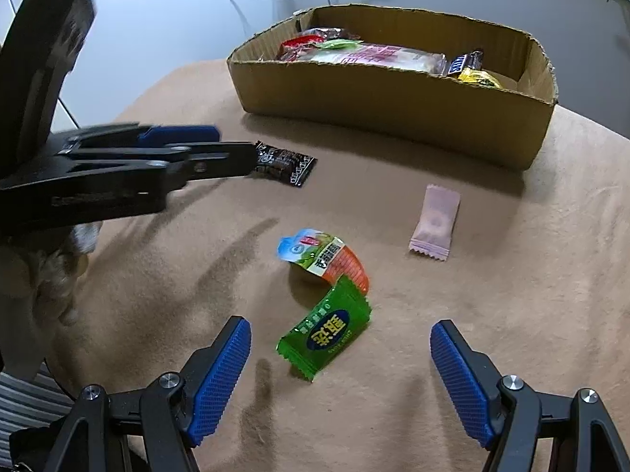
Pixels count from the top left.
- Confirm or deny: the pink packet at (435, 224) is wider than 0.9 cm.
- Yes.
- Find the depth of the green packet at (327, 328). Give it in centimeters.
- 12.6 cm.
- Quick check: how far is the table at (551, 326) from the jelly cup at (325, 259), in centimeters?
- 12.6 cm.
